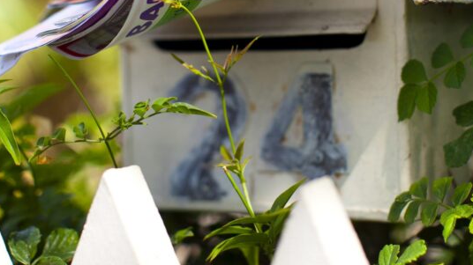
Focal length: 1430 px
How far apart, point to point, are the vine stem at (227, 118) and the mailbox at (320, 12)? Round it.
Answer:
11 cm
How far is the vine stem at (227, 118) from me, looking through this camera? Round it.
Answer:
93 cm
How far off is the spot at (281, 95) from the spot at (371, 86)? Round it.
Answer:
7 cm
